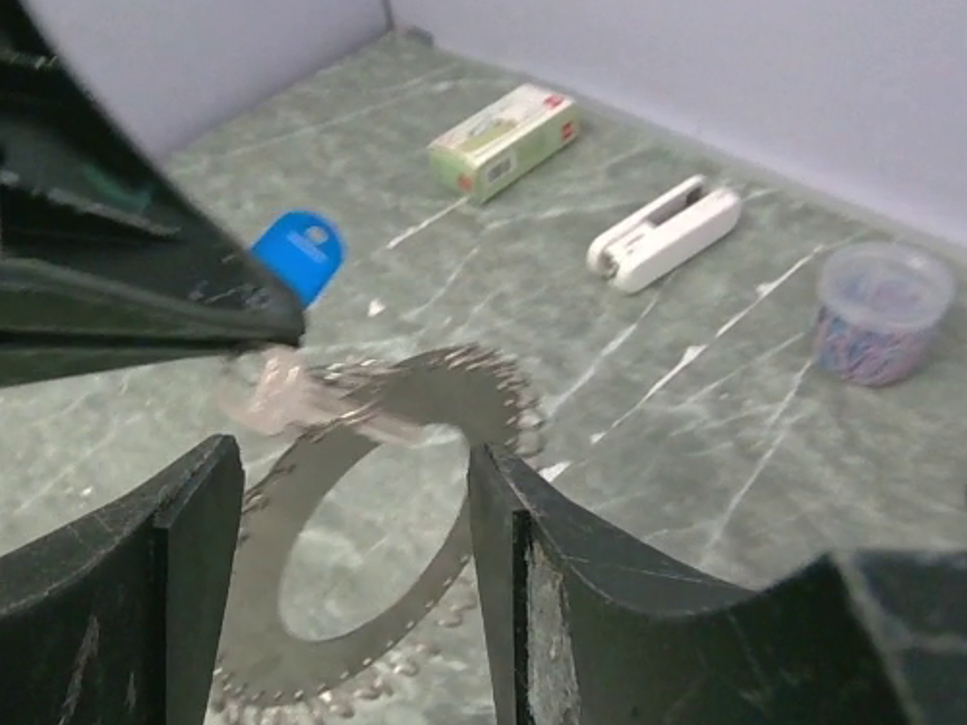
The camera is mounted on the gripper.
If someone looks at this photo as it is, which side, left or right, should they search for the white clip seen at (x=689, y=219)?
Right.

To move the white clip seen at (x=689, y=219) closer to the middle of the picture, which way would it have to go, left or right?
Left.

